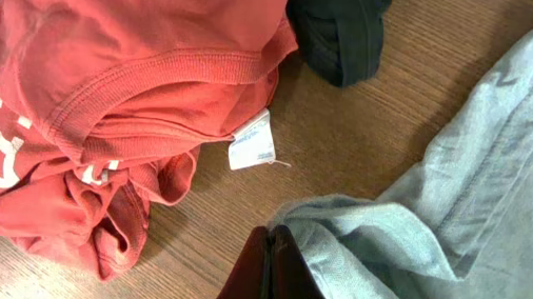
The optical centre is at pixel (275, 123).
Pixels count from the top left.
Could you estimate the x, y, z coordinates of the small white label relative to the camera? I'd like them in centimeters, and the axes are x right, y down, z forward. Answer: [-1.6, 1.7, 23.4]
